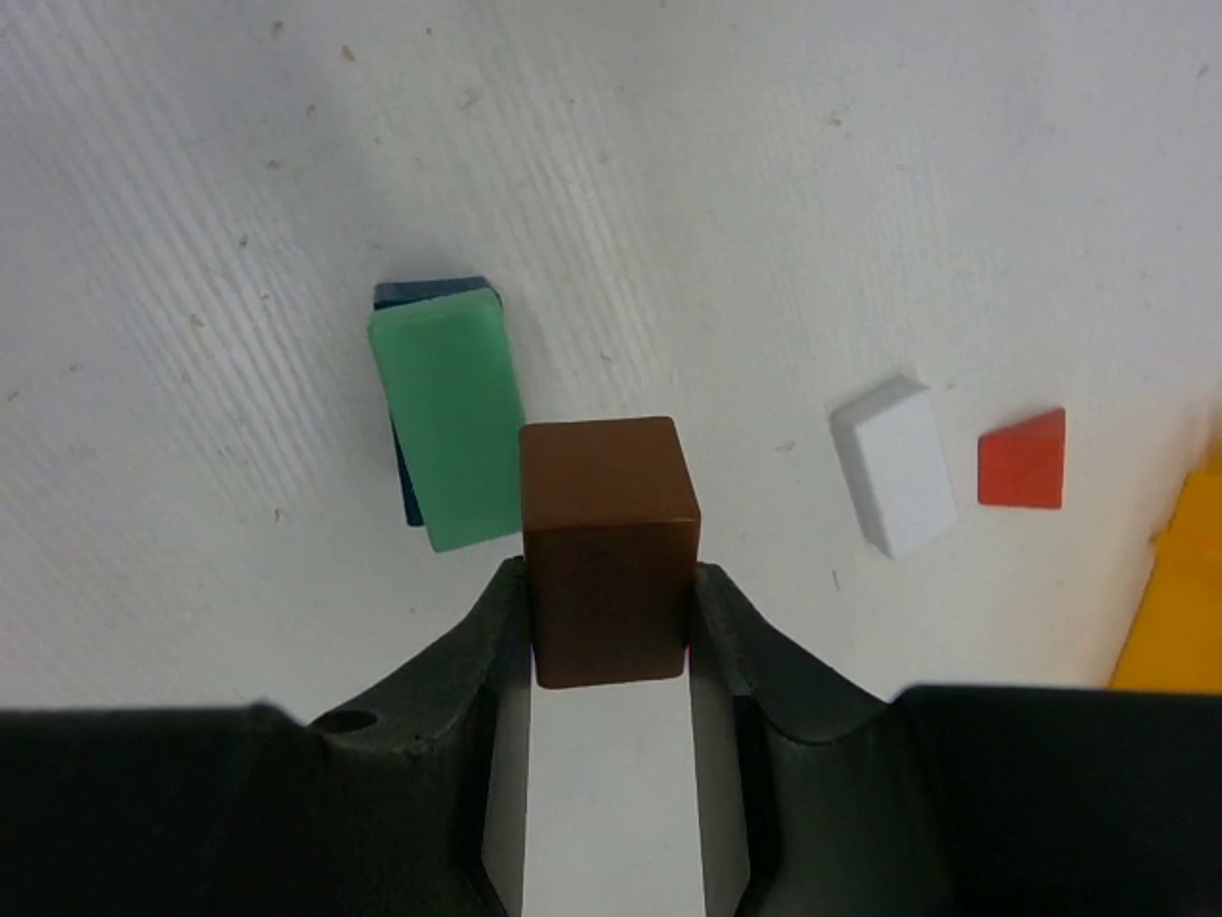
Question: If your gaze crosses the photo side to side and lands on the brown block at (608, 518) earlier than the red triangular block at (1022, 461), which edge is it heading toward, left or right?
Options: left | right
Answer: right

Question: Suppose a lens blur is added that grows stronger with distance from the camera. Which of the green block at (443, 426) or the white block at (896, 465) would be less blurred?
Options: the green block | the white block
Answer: the green block

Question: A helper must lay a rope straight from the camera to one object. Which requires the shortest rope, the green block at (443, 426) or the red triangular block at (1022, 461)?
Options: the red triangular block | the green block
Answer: the green block

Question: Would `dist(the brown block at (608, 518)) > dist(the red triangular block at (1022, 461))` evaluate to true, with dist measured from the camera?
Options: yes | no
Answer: no

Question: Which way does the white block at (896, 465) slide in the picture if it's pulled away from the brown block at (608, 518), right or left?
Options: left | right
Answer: right

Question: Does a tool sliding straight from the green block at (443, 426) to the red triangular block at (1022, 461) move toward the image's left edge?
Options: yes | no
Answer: no

